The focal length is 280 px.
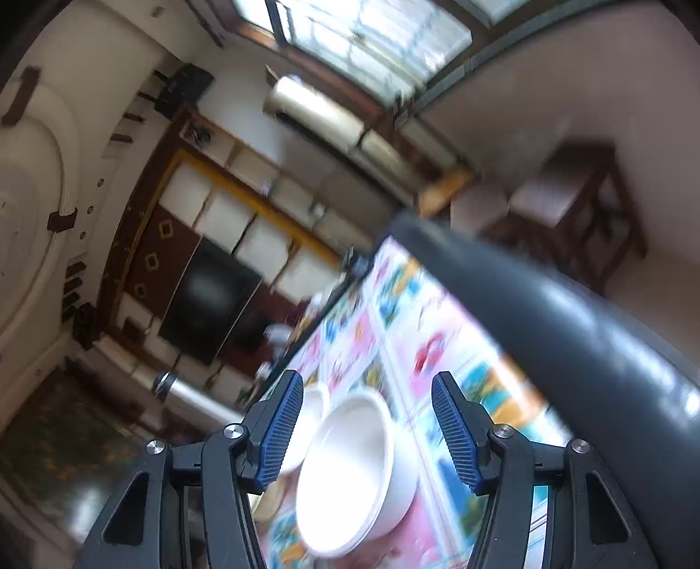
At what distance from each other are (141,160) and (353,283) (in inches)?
101.08

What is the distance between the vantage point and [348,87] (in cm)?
169.5

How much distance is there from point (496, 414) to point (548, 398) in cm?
4.1

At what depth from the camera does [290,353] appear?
2.483ft

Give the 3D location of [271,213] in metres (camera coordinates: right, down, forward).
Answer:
(-0.665, -0.605, 2.282)

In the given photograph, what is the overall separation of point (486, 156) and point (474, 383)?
4.545 feet

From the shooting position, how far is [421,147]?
144.9 cm

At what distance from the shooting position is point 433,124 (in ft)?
4.266

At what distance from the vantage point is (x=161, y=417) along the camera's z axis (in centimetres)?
290.9

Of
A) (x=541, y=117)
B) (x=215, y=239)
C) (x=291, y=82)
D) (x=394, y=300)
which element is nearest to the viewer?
(x=394, y=300)

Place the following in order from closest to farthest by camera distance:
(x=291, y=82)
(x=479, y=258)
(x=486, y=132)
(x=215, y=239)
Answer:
(x=479, y=258), (x=486, y=132), (x=291, y=82), (x=215, y=239)

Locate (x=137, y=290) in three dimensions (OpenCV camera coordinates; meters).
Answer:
(-2.284, 0.025, 2.396)

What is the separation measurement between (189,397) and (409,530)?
2.389ft

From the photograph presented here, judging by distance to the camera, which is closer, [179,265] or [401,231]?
[401,231]

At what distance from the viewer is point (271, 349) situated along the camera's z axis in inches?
108.07

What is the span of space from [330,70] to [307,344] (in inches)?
77.33

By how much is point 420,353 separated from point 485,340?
3.22 inches

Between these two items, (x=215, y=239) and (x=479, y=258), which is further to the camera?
(x=215, y=239)

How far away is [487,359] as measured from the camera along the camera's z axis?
0.667 feet

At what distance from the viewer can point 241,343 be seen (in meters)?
2.689

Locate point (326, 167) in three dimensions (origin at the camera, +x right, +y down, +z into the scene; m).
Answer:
(-0.199, -0.960, 2.185)

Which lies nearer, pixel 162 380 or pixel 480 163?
pixel 162 380

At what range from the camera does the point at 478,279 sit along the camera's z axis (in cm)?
27.5
